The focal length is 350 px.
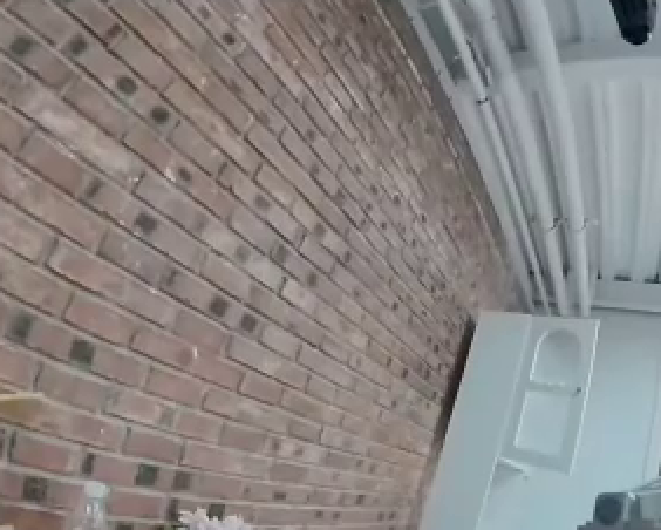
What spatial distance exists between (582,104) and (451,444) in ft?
5.736

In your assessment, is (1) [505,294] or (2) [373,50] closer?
(2) [373,50]

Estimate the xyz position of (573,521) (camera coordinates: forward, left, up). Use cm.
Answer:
(155.1, -158.3, -164.1)

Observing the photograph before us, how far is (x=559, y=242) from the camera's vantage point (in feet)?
6.692

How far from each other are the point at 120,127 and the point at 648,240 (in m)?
2.749

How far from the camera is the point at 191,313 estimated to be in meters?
0.686

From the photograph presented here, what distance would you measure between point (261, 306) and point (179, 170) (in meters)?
0.320

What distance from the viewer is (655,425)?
1.597 meters

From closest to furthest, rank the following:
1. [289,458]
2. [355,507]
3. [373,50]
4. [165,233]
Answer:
[165,233], [289,458], [355,507], [373,50]

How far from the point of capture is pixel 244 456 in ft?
2.386

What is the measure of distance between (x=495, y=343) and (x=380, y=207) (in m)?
0.818

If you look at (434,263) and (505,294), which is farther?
(505,294)

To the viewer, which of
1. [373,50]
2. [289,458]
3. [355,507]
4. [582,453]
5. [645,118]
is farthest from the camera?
[582,453]

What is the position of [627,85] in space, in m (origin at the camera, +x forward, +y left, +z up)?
(1.293, -1.266, 0.939)

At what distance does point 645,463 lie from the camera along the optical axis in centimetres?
149.5

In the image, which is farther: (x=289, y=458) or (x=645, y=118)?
(x=645, y=118)

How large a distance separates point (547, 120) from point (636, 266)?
1.463 m

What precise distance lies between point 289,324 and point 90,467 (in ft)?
1.673

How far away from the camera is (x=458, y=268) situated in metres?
1.539

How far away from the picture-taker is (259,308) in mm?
799

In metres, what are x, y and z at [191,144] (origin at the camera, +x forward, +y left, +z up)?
(0.704, 0.267, 0.236)

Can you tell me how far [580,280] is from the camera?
1957 mm

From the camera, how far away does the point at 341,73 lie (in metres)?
1.003
